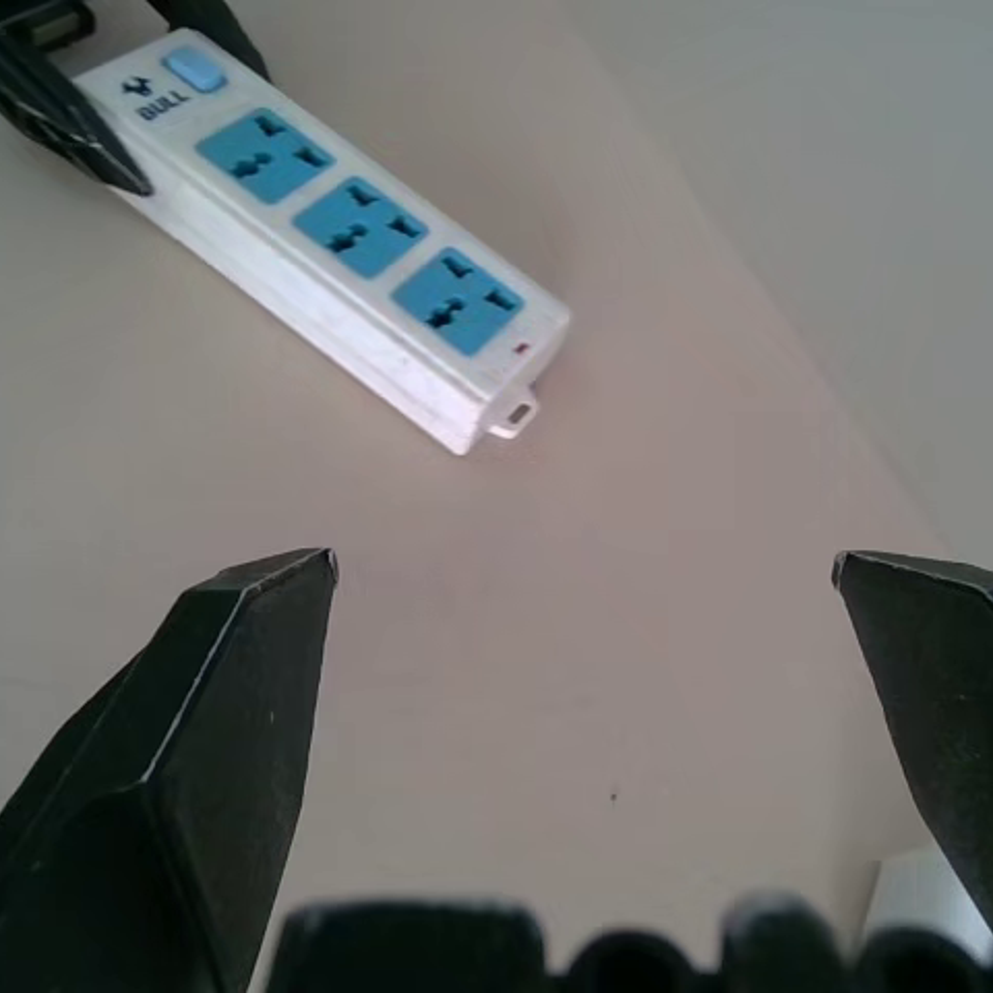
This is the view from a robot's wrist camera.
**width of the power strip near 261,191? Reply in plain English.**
That'd be about 6.4 cm.

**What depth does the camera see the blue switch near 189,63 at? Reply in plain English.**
About 28.4 cm.

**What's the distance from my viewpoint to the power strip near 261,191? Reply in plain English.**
The power strip near 261,191 sits about 27.0 cm away.

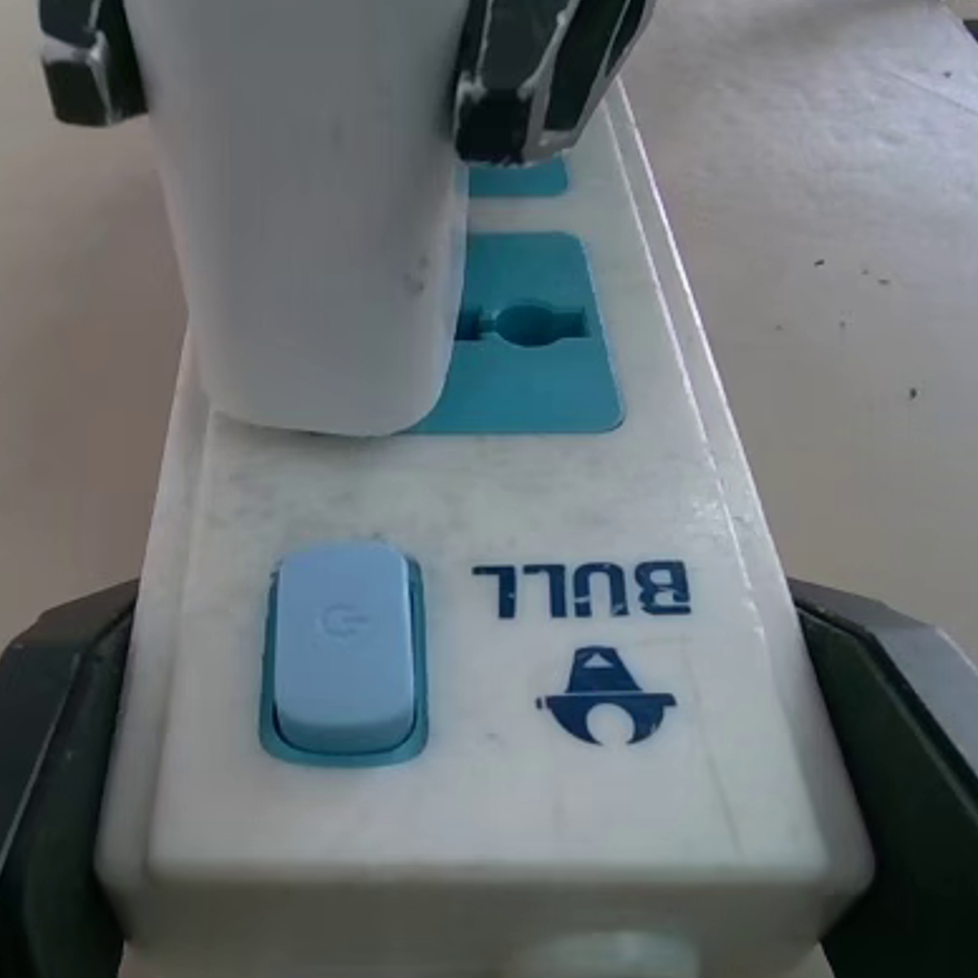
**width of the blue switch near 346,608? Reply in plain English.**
That'd be about 1.2 cm.

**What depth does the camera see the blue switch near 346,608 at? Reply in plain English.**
About 8.1 cm.

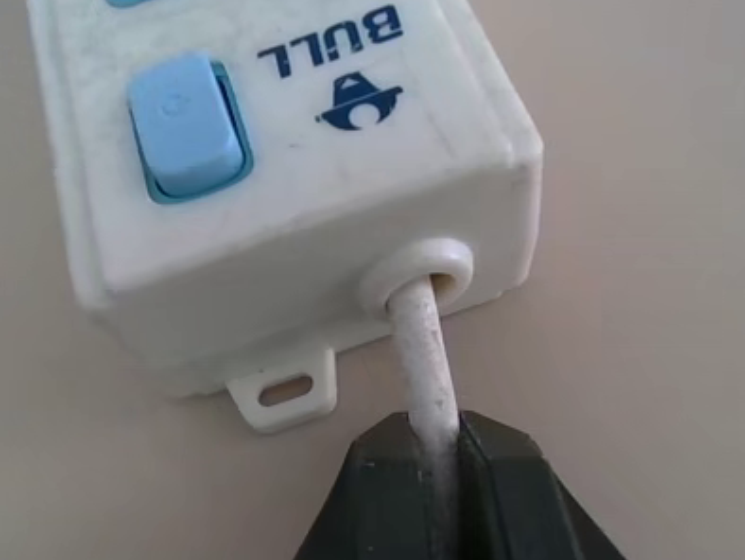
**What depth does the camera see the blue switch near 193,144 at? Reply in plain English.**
About 8.9 cm.

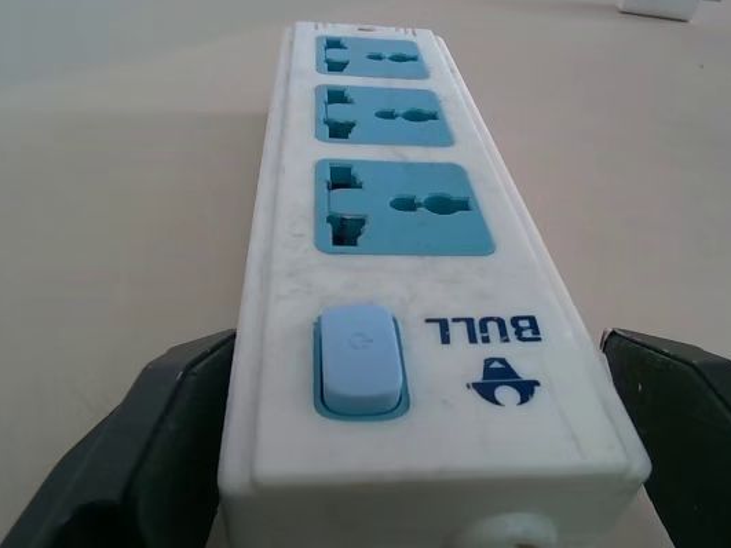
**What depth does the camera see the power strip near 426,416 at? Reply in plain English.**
About 6.9 cm.

